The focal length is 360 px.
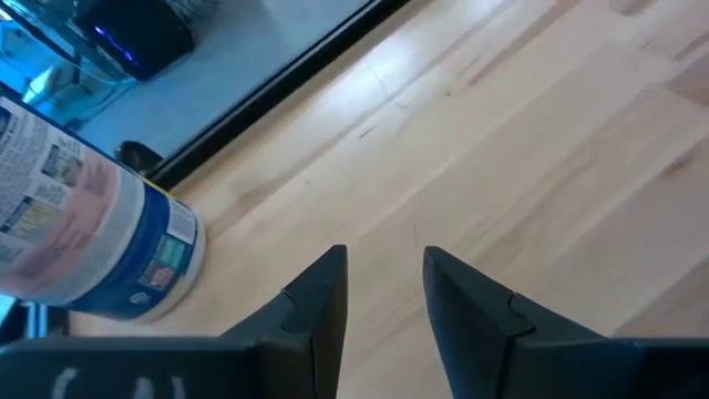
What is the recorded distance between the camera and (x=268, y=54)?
86.80 inches

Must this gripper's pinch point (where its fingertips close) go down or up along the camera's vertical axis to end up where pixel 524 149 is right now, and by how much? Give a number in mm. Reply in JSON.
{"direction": "up", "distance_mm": 56}

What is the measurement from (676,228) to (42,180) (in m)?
0.341

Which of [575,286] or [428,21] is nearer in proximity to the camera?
[575,286]

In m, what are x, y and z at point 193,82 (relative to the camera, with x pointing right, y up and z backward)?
(-1.094, 0.810, -2.388)

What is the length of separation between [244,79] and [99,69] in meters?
1.498

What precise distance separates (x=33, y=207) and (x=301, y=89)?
9.41 inches

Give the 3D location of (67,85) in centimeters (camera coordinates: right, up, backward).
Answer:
(-236.9, 96.3, -290.3)

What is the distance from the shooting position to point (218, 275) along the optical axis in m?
0.287

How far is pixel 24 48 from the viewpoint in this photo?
2.799m

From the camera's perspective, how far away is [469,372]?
2.96 inches

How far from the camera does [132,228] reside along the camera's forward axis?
23.9 centimetres

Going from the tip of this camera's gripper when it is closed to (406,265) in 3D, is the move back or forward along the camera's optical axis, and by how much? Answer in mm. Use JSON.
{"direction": "forward", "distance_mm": 124}

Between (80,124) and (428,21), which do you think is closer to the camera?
(428,21)

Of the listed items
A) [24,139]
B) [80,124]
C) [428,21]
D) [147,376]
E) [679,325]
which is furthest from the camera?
[80,124]

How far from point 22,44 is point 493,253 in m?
3.924

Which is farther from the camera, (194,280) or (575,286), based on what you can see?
(194,280)

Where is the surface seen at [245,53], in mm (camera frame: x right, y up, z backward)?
(-722, 972, -2318)

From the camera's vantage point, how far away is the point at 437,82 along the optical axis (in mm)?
300

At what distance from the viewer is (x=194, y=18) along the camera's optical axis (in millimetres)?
2807

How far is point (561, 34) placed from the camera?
0.907 ft

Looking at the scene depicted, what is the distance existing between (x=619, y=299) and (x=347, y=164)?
0.198 meters

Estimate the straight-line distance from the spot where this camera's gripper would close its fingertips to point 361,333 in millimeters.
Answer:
130

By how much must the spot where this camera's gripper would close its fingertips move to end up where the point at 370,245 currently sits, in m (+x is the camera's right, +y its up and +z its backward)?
(0.000, -0.010, -0.141)

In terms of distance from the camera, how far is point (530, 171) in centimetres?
23.3

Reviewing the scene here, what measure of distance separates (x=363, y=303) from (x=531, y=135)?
160 millimetres

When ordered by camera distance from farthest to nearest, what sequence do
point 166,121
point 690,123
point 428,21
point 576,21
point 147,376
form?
point 166,121 → point 428,21 → point 576,21 → point 690,123 → point 147,376
